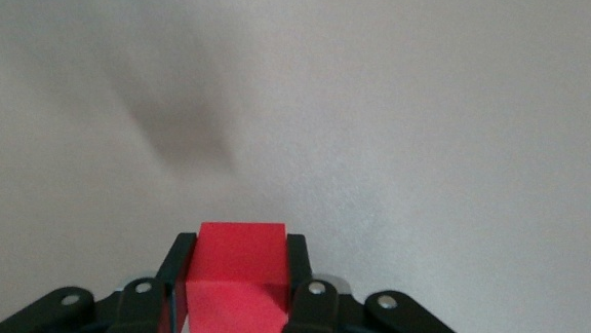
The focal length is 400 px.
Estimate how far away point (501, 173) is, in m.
0.23
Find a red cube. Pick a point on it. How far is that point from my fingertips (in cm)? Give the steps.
Where the fingertips would meet: at (240, 274), depth ≈ 16.4 cm
Red cube: at (236, 295), depth ≈ 13.3 cm
Ahead = object depth - fingertip depth = 13.3 - 16.4 = -3.1 cm
Right of the fingertips ≈ 0.1 cm
Down from the fingertips ≈ -0.5 cm
Distance = √(ahead² + right² + down²) = √((-3.1)² + 0.1² + (-0.5)²) = 3.1 cm
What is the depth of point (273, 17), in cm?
20.8
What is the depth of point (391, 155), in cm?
22.8
